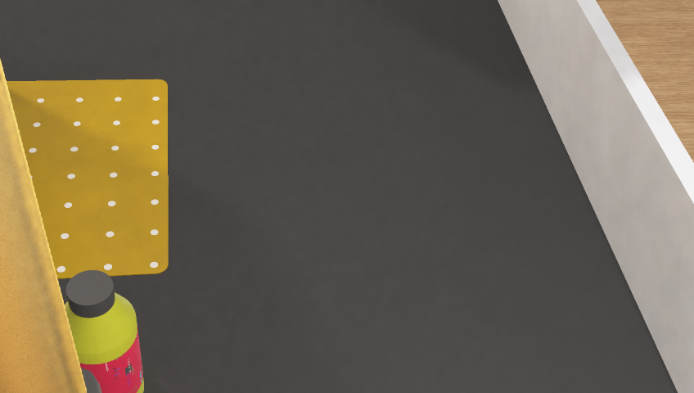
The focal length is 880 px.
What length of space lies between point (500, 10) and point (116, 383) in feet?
2.29

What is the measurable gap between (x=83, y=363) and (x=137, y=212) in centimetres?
22.3

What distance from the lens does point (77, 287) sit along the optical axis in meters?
0.58

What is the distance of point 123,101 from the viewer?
2.956 feet

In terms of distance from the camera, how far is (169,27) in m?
1.00

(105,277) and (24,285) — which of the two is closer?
(24,285)

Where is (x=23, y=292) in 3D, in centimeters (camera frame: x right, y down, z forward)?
(-11.6, 3.4, 31.5)

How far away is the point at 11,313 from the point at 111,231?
46.3 centimetres

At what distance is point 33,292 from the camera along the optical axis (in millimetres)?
320

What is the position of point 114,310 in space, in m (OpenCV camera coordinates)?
(-0.155, 0.076, 0.587)

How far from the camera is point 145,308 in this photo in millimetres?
717

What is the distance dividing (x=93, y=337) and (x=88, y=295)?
30 millimetres

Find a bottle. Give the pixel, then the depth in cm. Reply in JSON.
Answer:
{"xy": [105, 332], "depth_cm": 58.3}

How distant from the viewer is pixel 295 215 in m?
0.81

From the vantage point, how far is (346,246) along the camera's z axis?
0.79 metres

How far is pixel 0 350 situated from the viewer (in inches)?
12.88

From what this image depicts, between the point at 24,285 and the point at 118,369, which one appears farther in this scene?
the point at 118,369
